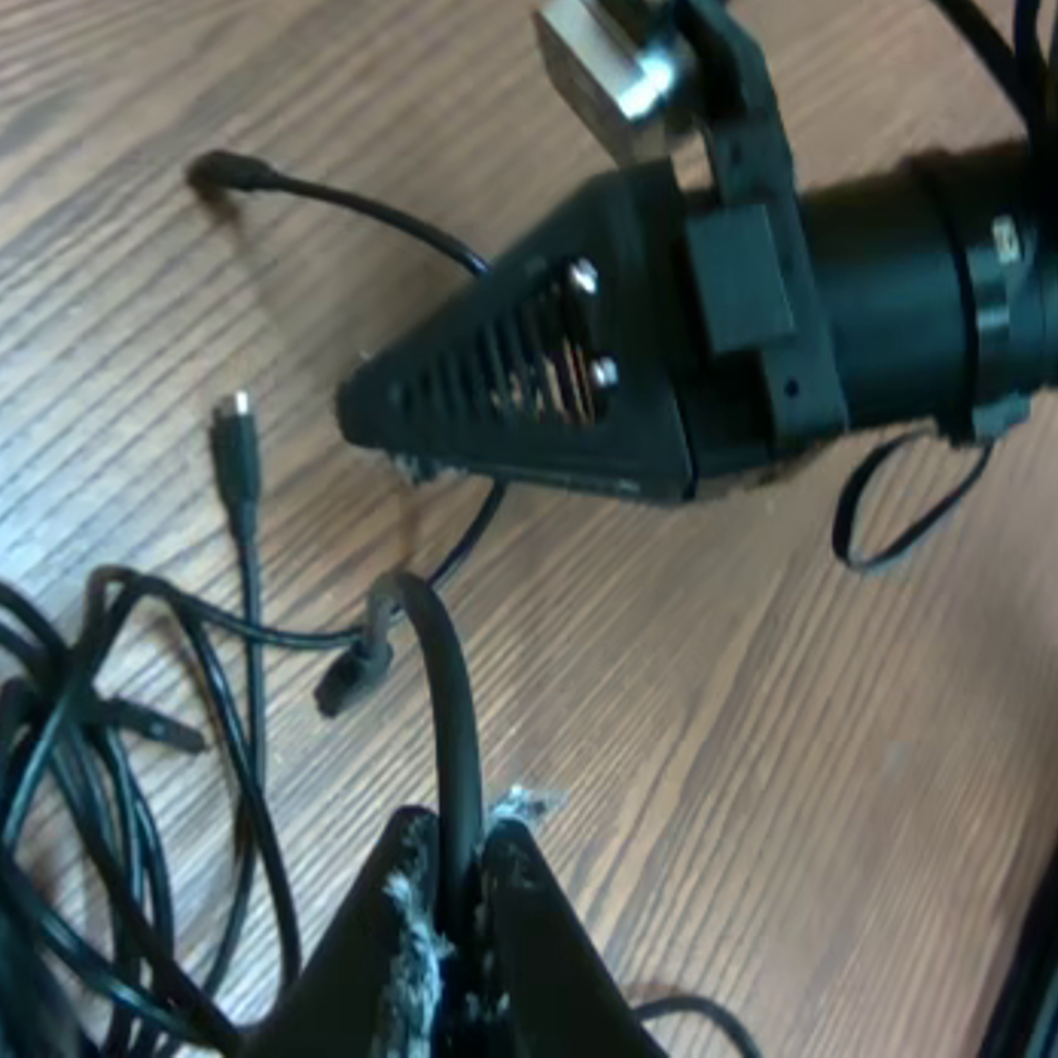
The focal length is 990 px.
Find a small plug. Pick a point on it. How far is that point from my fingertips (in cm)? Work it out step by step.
Where the fingertips would meet: pixel (465, 861), depth ≈ 9.5 cm
Small plug: pixel (361, 666), depth ≈ 29.3 cm
Forward = object depth − fingertip depth = 29.3 − 9.5 = 19.8 cm
Right of the fingertips ≈ -3.3 cm
Down from the fingertips ≈ 1.2 cm
Total distance = √(forward² + right² + down²) = √(19.8² + (-3.3)² + 1.2²) = 20.1 cm
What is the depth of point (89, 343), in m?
0.274
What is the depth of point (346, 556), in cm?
30.3
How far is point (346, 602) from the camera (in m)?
0.299
